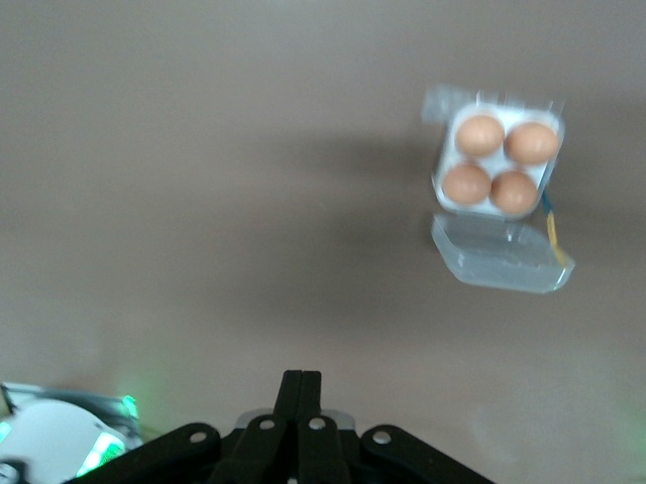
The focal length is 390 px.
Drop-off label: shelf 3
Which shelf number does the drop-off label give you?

The label gives shelf 3.

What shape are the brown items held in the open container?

They are rounded ovals.

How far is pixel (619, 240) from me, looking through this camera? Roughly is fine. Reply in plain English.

43 centimeters or so.

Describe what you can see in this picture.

An open clear plastic carton holding four brown eggs sits on a plain greyish-brown surface, with a black gripper at the bottom edge and a white device with green lights in the lower left corner.

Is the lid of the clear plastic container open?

Yes, the lid is open.

